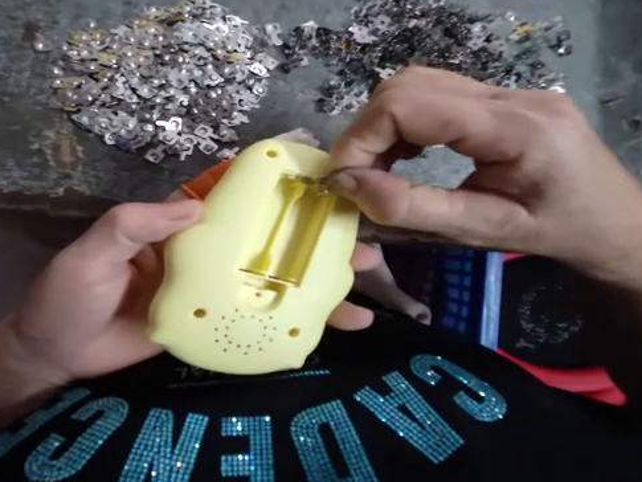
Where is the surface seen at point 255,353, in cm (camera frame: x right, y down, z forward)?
(-2.4, 5.2, 15.9)

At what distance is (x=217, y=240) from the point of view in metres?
0.151

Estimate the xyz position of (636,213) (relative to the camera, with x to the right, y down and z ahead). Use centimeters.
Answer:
(10.3, -1.3, 15.2)

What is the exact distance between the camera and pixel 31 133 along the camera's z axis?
217 mm

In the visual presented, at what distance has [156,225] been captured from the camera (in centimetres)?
14.4

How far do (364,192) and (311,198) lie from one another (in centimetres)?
3.4

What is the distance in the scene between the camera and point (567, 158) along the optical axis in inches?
5.18

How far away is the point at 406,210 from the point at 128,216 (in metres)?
0.095

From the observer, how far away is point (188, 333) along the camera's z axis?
5.88 inches

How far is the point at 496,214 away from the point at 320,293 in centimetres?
7.4

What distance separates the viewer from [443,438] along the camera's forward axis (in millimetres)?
161

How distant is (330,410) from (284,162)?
123 millimetres

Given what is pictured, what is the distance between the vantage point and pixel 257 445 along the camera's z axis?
0.527ft

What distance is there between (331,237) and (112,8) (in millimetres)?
227

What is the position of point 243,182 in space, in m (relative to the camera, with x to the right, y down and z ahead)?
(-0.029, -0.029, 0.156)

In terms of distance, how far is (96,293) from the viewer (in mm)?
154

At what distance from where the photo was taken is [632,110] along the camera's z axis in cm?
30.9
